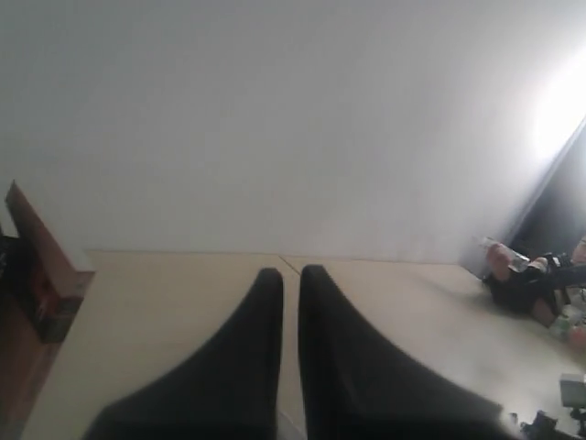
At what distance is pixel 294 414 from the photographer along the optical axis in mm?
621

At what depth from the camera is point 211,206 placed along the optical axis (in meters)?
0.871

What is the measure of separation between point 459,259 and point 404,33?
1.209 m

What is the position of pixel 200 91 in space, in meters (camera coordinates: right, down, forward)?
(-0.144, -0.172, 0.719)

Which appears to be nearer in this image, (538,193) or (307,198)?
(307,198)

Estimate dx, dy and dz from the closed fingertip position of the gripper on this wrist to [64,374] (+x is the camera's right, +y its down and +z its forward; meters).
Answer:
(-0.253, 0.162, 0.386)

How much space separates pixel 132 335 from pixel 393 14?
748 mm

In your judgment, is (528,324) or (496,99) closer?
(496,99)

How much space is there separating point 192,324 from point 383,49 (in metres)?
0.652

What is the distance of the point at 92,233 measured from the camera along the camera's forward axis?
730 millimetres

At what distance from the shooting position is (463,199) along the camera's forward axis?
161.2 cm

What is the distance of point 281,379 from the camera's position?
68.1 cm

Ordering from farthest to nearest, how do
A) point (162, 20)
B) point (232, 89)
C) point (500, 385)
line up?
point (500, 385) > point (232, 89) > point (162, 20)

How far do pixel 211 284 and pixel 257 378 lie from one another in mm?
800

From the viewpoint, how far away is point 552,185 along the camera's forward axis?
2.207m

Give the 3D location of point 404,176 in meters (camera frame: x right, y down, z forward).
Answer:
(0.319, -0.065, 1.272)

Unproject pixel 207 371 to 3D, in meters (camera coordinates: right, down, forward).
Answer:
(-0.013, 0.026, 0.068)

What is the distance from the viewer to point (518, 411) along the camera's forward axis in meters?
0.969

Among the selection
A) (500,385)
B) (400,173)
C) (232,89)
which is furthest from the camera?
(400,173)

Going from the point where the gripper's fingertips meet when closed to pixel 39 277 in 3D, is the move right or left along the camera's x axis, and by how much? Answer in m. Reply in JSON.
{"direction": "left", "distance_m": 0.193}

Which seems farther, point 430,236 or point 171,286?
point 430,236

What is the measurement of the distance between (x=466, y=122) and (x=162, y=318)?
1.047 m

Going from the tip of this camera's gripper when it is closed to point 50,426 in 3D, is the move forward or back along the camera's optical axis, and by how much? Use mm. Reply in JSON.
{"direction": "forward", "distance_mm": 321}

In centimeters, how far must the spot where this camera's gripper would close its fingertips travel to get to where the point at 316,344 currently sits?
3.2

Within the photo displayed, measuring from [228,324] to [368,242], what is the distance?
4.265 feet

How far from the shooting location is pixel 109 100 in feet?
2.092

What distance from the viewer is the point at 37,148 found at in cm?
61.1
